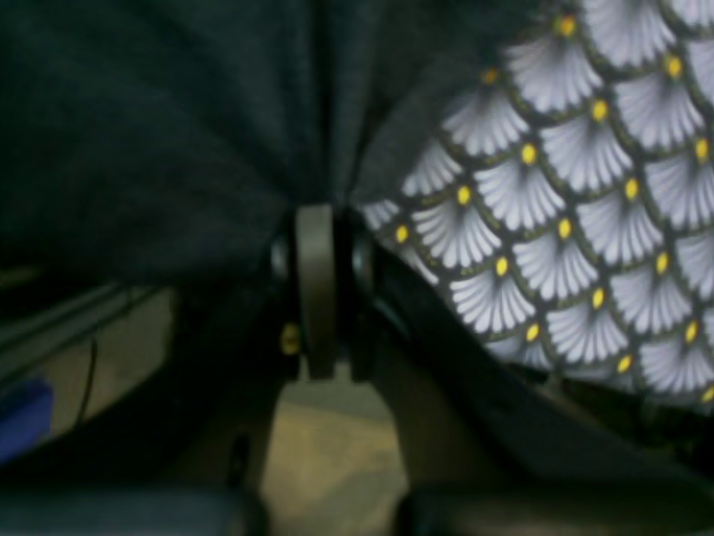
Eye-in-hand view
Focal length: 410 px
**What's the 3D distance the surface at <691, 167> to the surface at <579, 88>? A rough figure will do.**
5 centimeters.

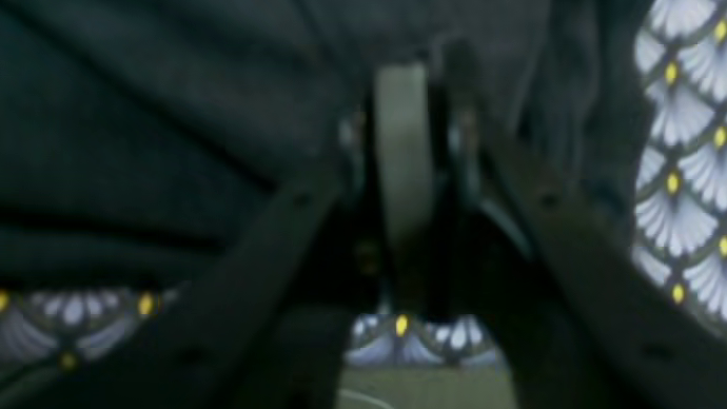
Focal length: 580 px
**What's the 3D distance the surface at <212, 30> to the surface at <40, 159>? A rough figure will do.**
6 centimeters.

